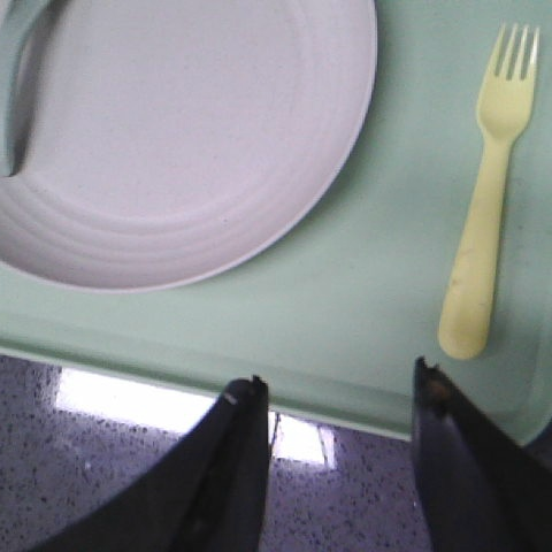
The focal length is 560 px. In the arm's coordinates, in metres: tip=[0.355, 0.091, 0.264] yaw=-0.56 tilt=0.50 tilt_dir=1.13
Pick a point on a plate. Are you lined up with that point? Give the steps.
Plate: pixel (186, 125)
Where the gripper would land: (361, 373)
Error right in the picture ≈ -0.083 m
Error up in the picture ≈ 0.123 m
Picture right, in the arm's axes = (cos(yaw), sin(yaw)) = (cos(-0.56), sin(-0.56)) = (0.847, -0.531)
Picture up, in the arm's axes = (-sin(yaw), cos(yaw)) = (0.531, 0.847)
Move = error right * picture right + error up * picture up = -0.083 * (0.847, -0.531) + 0.123 * (0.531, 0.847) = (-0.005, 0.148) m
New position = tip + move = (0.355, 0.091) + (-0.005, 0.148) = (0.350, 0.239) m
Distance to move = sqrt((-0.005)^2 + 0.148^2) = 0.148 m
Lined up (within 0.02 m)? 0.148 >= 0.02, so no
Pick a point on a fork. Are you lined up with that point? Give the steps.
Fork: pixel (508, 83)
Where the gripper would land: (361, 373)
Error right in the picture ≈ 0.077 m
Error up in the picture ≈ 0.138 m
Picture right, in the arm's axes = (cos(yaw), sin(yaw)) = (cos(-0.56), sin(-0.56)) = (0.847, -0.531)
Picture up, in the arm's axes = (-sin(yaw), cos(yaw)) = (0.531, 0.847)
Move = error right * picture right + error up * picture up = 0.077 * (0.847, -0.531) + 0.138 * (0.531, 0.847) = (0.138, 0.076) m
New position = tip + move = (0.355, 0.091) + (0.138, 0.076) = (0.493, 0.167) m
Distance to move = sqrt(0.138^2 + 0.076^2) = 0.158 m
Lined up (within 0.02 m)? 0.158 >= 0.02, so no
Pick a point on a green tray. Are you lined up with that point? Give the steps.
Green tray: pixel (329, 315)
Where the gripper would land: (361, 373)
Error right in the picture ≈ -0.015 m
Error up in the picture ≈ 0.027 m
Picture right, in the arm's axes = (cos(yaw), sin(yaw)) = (cos(-0.56), sin(-0.56)) = (0.847, -0.531)
Picture up, in the arm's axes = (-sin(yaw), cos(yaw)) = (0.531, 0.847)
Move = error right * picture right + error up * picture up = -0.015 * (0.847, -0.531) + 0.027 * (0.531, 0.847) = (0.002, 0.031) m
New position = tip + move = (0.355, 0.091) + (0.002, 0.031) = (0.357, 0.122) m
Distance to move = sqrt(0.002^2 + 0.031^2) = 0.031 m
Lined up (within 0.02 m)? 0.031 >= 0.02, so no
